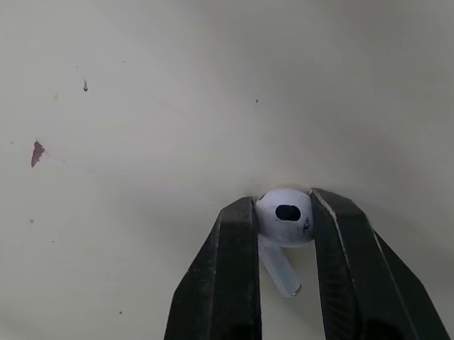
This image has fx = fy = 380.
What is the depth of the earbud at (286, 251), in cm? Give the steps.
Physical size ≈ 3.0 cm
Edge pixels: (281, 188), (291, 297)
Size in the image = √((291 − 281)² + (297 − 188)²) = 109 px
Depth = focal length × physical size ÷ size in the image = 380 × 3.0 ÷ 109 = 10.5 cm
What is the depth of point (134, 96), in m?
0.10
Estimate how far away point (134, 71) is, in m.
0.10
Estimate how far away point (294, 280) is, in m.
0.10
